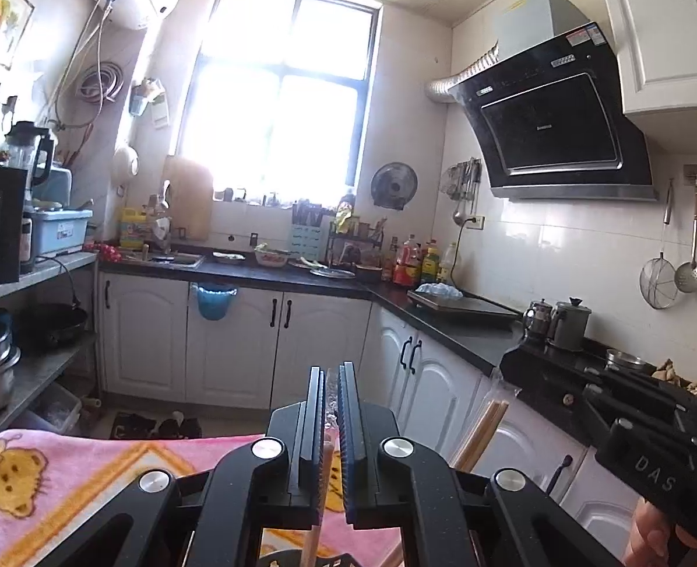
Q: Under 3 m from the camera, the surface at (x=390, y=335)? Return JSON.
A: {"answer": true}
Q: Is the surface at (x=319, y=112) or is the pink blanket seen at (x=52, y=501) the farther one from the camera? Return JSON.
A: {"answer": "surface at (x=319, y=112)"}
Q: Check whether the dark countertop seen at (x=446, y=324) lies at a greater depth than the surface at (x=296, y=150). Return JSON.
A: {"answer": false}
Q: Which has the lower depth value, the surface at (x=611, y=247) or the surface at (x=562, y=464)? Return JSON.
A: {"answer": "surface at (x=562, y=464)"}
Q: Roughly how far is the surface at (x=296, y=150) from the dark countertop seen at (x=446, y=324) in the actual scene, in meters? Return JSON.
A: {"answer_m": 1.47}
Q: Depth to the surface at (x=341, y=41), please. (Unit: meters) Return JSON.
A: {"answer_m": 2.08}
